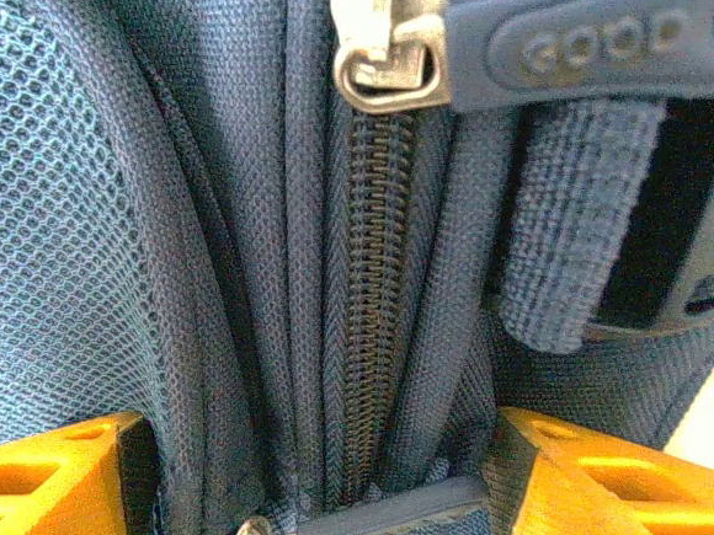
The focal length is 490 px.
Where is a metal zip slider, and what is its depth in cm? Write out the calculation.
Location: (387, 6)
Endpoints: (340, 40), (443, 36)
Size in pixels = √((443 − 340)² + (40 − 36)²) = 103 px
Real size ≈ 1.1 cm
Depth = focal length × real size / size in pixels = 490 × 1.1 / 103 = 5.2 cm
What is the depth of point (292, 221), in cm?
6.7
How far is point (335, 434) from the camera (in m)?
0.08
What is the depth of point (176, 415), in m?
0.07
